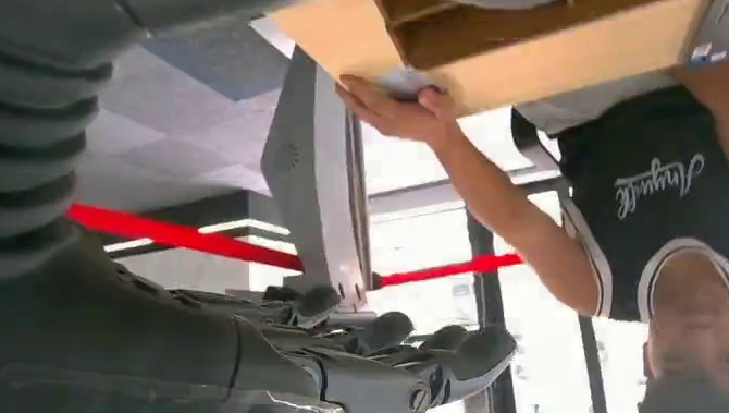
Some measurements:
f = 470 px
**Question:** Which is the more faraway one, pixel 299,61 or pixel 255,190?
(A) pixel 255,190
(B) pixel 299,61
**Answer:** A

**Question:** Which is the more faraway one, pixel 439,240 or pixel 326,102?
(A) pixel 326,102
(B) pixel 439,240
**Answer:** B

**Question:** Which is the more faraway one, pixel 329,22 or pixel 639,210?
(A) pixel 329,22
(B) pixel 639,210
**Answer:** B

